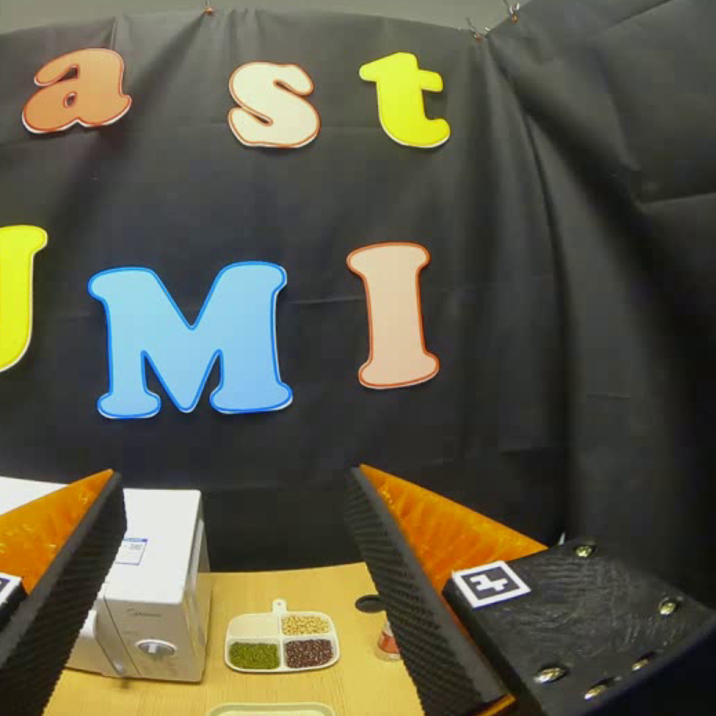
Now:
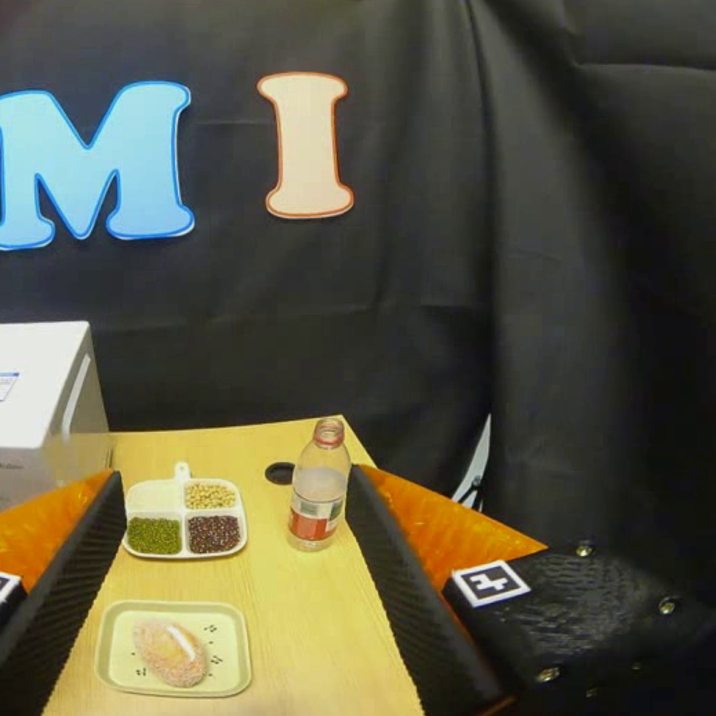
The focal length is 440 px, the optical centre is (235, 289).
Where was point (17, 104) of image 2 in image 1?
[121, 280]
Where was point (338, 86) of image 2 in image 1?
[421, 254]
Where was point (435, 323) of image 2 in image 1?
[513, 465]
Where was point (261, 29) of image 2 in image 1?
[345, 196]
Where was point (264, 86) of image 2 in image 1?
[353, 260]
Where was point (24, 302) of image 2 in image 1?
[131, 463]
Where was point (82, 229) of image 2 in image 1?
[186, 404]
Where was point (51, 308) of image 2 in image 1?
[161, 473]
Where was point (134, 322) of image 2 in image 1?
[235, 483]
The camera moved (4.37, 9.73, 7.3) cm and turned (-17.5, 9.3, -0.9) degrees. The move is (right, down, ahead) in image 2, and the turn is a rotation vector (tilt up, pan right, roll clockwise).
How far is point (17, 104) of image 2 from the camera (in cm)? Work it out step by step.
Match in image 1: (121, 280)
Lens distortion: too large to triangulate
Depth: about 60.4 cm
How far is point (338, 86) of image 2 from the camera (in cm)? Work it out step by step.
Match in image 1: (421, 254)
Lens distortion: too large to triangulate
Depth: about 69.5 cm
